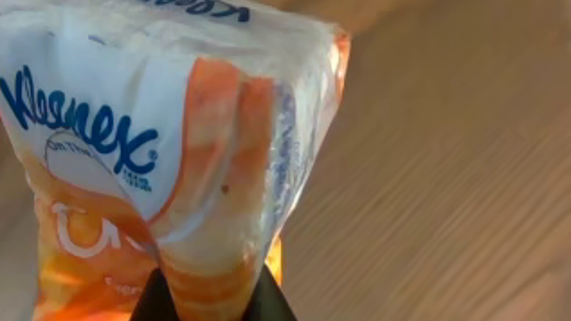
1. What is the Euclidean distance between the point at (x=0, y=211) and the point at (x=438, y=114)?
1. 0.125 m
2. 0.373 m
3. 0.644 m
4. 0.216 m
4
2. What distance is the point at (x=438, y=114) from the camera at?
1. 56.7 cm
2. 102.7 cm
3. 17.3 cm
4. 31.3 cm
4
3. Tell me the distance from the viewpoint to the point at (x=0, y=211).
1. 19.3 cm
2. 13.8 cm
1
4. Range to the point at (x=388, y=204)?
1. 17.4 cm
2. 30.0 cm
2
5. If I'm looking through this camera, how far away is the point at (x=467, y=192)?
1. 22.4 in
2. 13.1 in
2
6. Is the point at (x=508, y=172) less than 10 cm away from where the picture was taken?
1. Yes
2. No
2
